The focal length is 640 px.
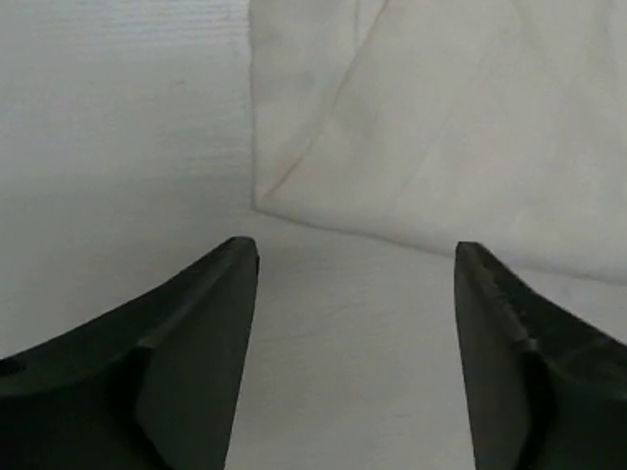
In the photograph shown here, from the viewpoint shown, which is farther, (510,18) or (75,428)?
(510,18)

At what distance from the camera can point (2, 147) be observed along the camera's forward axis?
9.79 inches

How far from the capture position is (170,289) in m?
0.113

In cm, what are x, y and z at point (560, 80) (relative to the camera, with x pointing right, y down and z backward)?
(11.2, -7.0, -27.6)

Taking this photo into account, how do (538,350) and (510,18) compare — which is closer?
(538,350)

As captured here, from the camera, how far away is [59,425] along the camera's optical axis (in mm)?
66

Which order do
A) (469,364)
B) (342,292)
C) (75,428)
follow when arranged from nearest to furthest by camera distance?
1. (75,428)
2. (469,364)
3. (342,292)

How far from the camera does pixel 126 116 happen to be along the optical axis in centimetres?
25.2

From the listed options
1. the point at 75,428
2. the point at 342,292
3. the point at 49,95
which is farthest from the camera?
the point at 342,292

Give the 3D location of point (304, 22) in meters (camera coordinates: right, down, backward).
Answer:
(-0.003, -0.085, -0.252)

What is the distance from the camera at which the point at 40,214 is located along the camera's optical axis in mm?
257

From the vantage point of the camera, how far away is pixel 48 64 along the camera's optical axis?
0.243m

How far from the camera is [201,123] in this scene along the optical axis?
25.7 cm

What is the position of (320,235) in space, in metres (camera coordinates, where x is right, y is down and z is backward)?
(0.004, 0.000, -0.276)

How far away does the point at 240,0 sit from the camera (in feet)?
0.811

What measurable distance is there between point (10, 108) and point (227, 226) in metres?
0.092

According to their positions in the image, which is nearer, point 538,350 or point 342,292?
point 538,350

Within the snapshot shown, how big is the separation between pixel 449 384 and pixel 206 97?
17.4 cm

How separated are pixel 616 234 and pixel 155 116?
8.63 inches

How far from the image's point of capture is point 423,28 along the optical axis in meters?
0.260

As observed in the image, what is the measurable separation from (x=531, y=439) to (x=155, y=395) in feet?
0.163

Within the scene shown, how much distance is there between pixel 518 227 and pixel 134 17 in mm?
187

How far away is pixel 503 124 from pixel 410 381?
4.97 inches
